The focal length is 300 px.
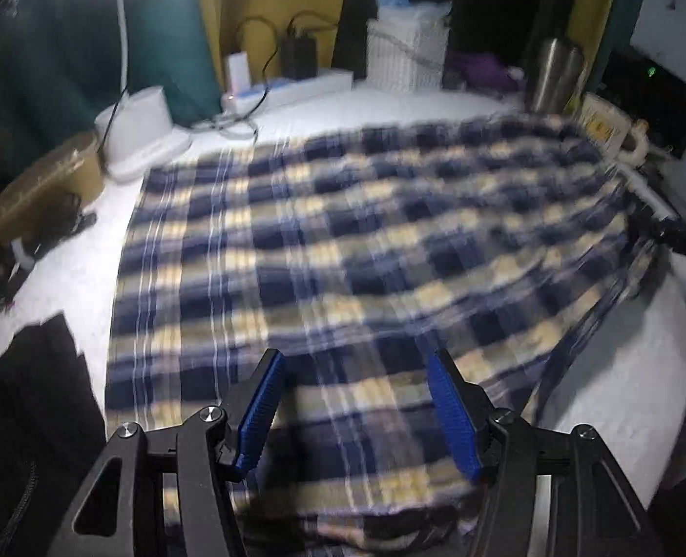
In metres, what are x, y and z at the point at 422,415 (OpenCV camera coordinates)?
(0.032, 0.057, 0.113)

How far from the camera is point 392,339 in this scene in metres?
0.13

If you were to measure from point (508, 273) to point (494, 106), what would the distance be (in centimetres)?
37.9

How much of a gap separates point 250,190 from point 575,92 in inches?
18.89

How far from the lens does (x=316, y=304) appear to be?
0.476ft

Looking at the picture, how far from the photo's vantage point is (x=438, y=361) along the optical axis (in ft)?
0.34

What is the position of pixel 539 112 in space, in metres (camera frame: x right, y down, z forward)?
(0.309, -0.268, 0.348)

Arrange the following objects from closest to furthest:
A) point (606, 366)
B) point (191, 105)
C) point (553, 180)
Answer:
point (606, 366)
point (553, 180)
point (191, 105)

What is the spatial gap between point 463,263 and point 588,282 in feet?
0.26

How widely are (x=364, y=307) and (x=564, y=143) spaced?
274 mm

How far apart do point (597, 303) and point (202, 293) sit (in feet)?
0.72

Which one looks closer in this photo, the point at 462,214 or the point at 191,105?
the point at 462,214

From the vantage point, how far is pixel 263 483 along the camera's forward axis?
0.10m

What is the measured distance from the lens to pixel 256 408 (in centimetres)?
8.3

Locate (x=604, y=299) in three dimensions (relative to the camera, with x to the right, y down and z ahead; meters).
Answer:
(0.149, 0.012, 0.122)

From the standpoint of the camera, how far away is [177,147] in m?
0.27

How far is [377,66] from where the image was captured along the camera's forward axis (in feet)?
1.22

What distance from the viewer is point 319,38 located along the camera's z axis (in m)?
0.33

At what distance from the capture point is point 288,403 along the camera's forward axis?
118 mm

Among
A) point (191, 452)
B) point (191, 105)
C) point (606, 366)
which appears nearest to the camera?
point (191, 452)

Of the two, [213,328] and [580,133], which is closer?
[213,328]

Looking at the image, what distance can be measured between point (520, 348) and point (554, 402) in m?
0.04

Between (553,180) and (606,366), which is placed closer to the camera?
(606,366)
